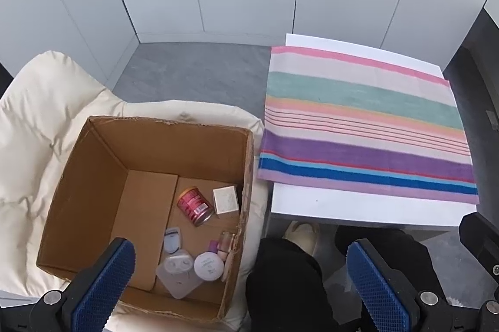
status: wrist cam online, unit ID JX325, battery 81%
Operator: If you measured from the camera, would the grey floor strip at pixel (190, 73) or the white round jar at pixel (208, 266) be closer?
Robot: the white round jar
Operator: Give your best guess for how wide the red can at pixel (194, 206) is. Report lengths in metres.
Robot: roughly 0.073 m
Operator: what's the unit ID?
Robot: JX325
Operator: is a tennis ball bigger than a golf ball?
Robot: Yes, a tennis ball is noticeably bigger than a golf ball.
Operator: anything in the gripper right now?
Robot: No, the blue-padded fingers are apart with nothing held between them.
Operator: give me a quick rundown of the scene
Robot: An open cardboard box with a few small items in it sits on a cream padded surface. To its right is a white surface covered by a colorful striped cloth. The floor is grey, and someone's dark-clothed legs are visible near the bottom.
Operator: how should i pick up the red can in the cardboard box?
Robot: Grip it firmly around its curved sides and lift it straight up so it clears the box walls.
